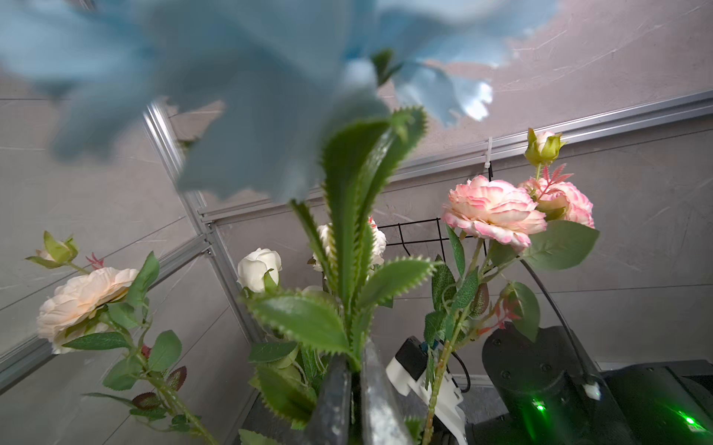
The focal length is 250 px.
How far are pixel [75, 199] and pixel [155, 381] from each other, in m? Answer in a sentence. The real-world distance between pixel [75, 199] and pixel [155, 381] is approximately 0.371 m.
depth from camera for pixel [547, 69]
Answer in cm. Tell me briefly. From the lens, pixel [547, 69] is about 37.2 cm away.
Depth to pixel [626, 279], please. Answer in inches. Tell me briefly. Pixel [626, 279] appears at a camera distance of 17.5 in.
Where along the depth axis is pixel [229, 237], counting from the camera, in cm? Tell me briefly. Measured from the camera, pixel [229, 237] is 63.5 cm away.
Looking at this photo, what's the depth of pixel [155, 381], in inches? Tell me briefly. In camera coordinates, pixel [155, 381] has a depth of 9.9 in.
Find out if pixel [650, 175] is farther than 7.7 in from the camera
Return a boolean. True
